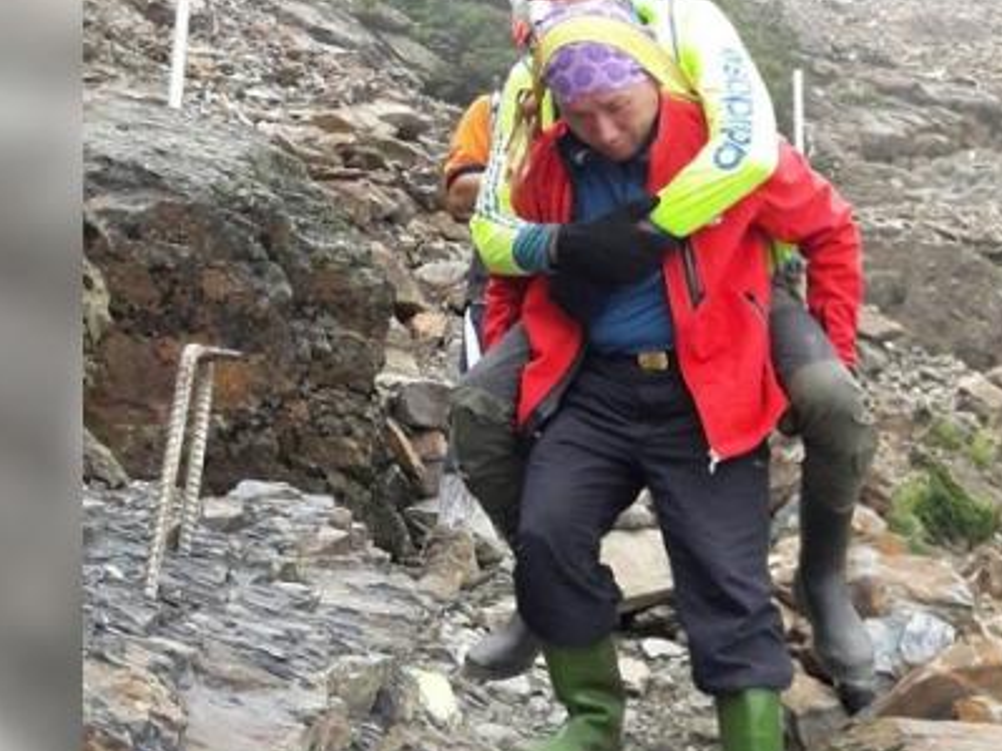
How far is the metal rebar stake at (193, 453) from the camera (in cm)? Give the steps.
Edges: (212, 345), (145, 595)
Physical span ≈ 40.2 cm
Span in pixels = √((212 − 145)² + (595 − 345)²) = 259 px
Focal length ≈ 1590 px
Depth = focal length × physical span ÷ span in pixels = 1590 × 40.2 ÷ 259 = 246.8 cm
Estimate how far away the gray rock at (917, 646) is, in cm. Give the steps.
Edges: (873, 661), (958, 631)
Physical span ≈ 21.8 cm
Span in pixels = √((958 − 873)² + (661 − 631)²) = 90 px
Depth = focal length × physical span ÷ span in pixels = 1590 × 21.8 ÷ 90 = 385.1 cm
